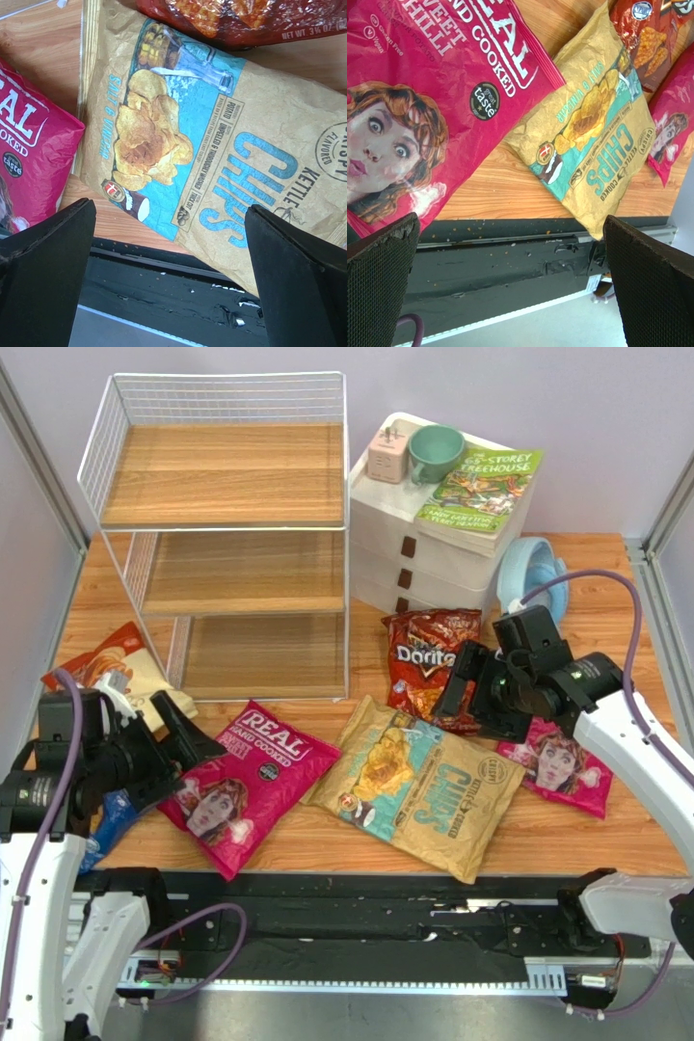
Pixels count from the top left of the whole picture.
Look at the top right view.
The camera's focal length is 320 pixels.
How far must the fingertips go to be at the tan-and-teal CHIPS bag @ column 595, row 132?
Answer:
321 mm.
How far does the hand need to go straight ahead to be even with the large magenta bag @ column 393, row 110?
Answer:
111 mm.
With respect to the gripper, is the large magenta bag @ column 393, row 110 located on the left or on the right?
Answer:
Left.
